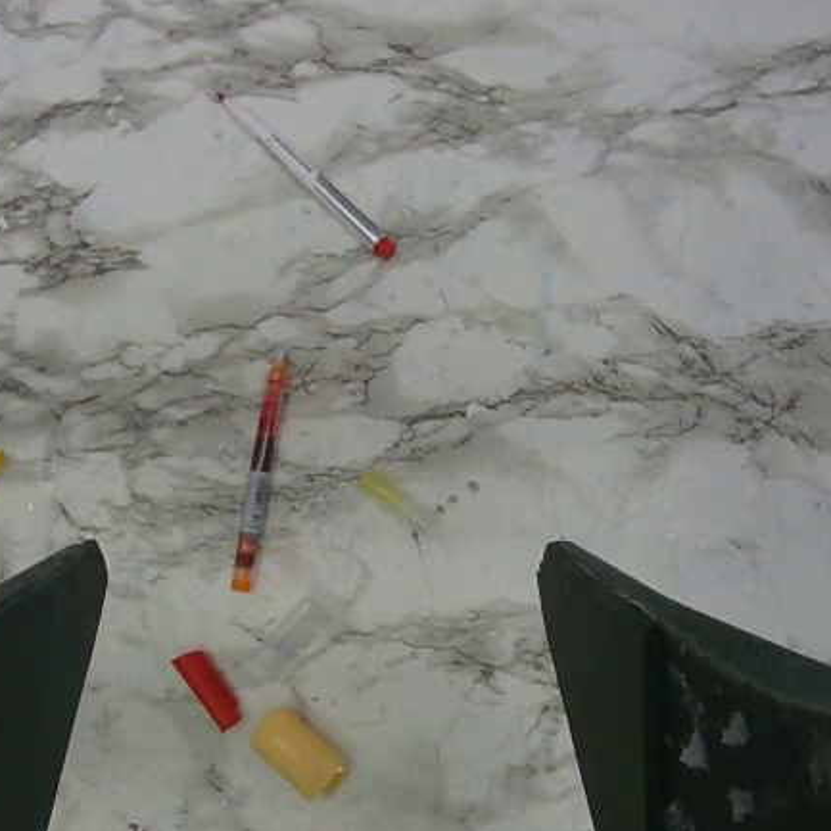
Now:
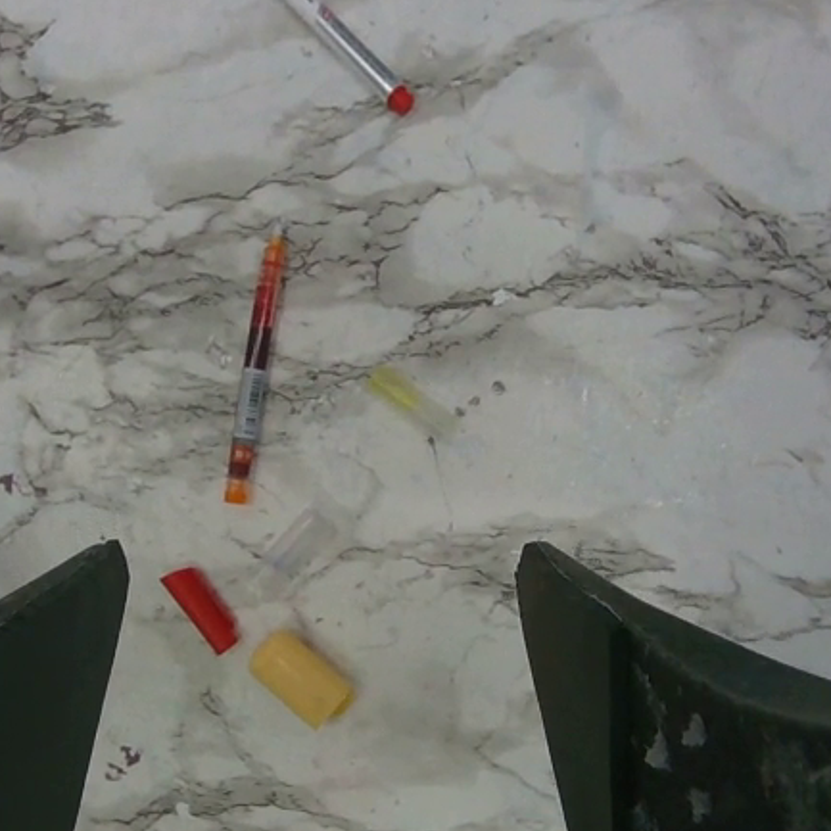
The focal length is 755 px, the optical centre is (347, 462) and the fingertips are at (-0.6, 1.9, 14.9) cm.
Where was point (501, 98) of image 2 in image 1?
[469, 247]
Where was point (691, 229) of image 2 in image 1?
[633, 351]
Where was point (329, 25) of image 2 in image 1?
[324, 190]
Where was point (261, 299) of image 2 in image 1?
[266, 412]
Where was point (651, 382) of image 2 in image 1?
[606, 481]
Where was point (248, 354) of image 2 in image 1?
[254, 459]
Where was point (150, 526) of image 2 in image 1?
[163, 613]
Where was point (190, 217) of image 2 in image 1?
[206, 344]
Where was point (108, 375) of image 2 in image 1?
[130, 478]
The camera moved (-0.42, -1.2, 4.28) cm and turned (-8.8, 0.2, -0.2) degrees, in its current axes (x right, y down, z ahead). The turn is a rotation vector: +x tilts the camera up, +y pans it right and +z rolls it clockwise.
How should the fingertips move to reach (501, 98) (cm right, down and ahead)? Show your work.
Match in image 1: (469, 247)
Lens distortion: small
With the camera's turn undone = (469, 247) rotated by (8.8, -0.2, 0.2) degrees = (474, 115)
Shift in x = 474 − 501 = -27 px
Pixels from centre = 474 − 347 = 127 px
Depth = (focal length × move right − pixels from centre × move ahead) / shift = (755 × (-0.42) − 127 × 4.28) / (-27) = (-317.1 − 543.56) / (-27) = -860.66 / (-27) = 31.9 cm
Right of the camera ≈ 6.6 cm
Down from the camera ≈ -15.5 cm
From the fingertips = (right, down, depth) − fingertips = (6.6, -15.5, 31.9) − (-0.6, 1.9, 14.9) = (7.2, -17.4, 17.0) cm
Between the fingers? no
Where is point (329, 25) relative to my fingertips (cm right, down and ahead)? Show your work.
Match in image 1: (324, 190)
Lens distortion: small, but the point shifts too little to triangulate reliably
Depth by eye ≈ 31.5 cm
Right of the camera ≈ -0.8 cm
Down from the camera ≈ -18.4 cm
From the fingertips = (right, down, depth) − fingertips = (-0.8, -18.4, 31.5) − (-0.6, 1.9, 14.9) = (-0.2, -20.3, 16.6) cm
Between the fingers? no
